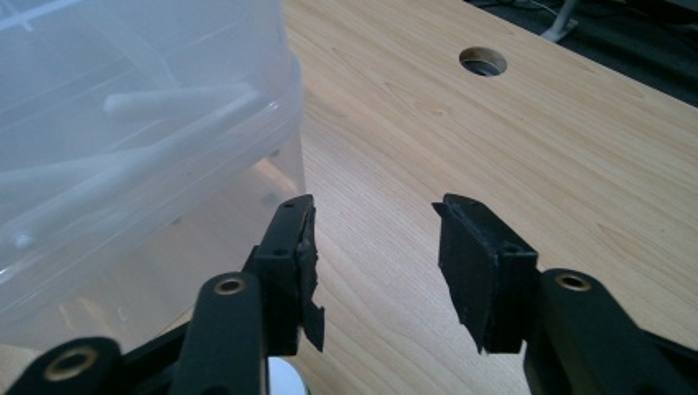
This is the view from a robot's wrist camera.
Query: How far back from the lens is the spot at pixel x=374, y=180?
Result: approx. 0.284m
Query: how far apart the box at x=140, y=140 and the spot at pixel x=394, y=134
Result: approx. 0.214m
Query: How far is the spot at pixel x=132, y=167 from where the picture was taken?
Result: approx. 0.138m
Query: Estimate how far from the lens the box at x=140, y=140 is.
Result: approx. 0.136m
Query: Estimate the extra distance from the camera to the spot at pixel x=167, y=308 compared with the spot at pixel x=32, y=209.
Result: approx. 0.098m
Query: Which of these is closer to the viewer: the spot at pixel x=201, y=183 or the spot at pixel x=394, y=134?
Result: the spot at pixel x=201, y=183
